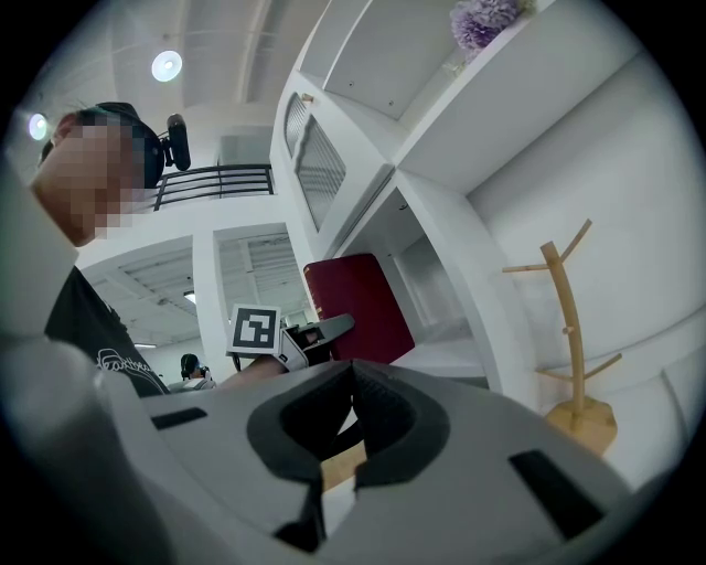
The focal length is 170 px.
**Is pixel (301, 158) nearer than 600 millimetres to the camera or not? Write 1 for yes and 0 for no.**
1

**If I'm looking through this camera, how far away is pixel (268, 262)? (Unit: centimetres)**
~253.7 centimetres

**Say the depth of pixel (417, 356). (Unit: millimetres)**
~264 millimetres

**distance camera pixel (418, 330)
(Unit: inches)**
~17.5 inches

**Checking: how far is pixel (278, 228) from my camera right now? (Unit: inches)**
~69.1 inches

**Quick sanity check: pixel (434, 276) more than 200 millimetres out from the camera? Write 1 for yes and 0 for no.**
1

